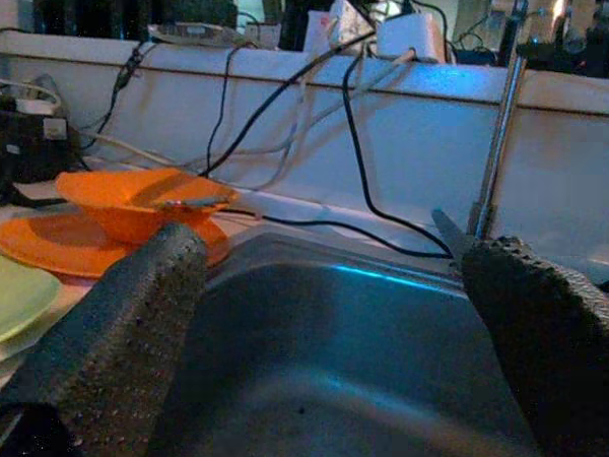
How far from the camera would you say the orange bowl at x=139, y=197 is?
Looks like 523 millimetres.
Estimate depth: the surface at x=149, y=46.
Roughly 599 millimetres.
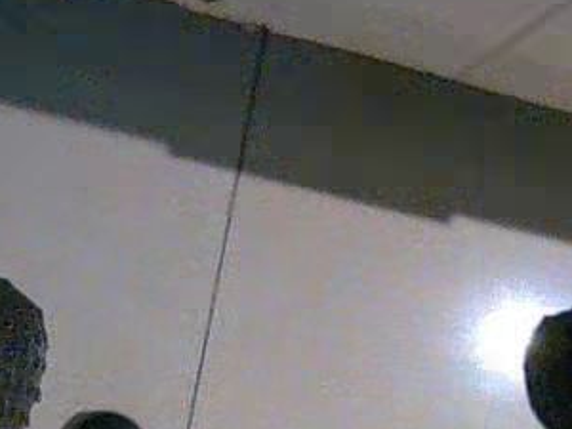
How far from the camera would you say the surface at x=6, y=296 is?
Looks like 93 millimetres.
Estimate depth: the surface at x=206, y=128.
Roughly 673 millimetres.
